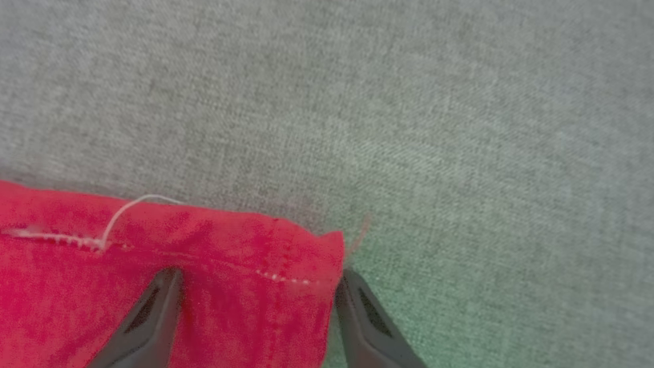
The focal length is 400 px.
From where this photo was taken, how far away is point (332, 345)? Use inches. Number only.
4.1
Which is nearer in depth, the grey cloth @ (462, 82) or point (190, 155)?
point (190, 155)
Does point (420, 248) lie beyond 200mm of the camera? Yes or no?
no
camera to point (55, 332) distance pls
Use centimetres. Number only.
8.9
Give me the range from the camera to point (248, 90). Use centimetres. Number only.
10.9
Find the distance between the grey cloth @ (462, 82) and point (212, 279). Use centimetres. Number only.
9.1
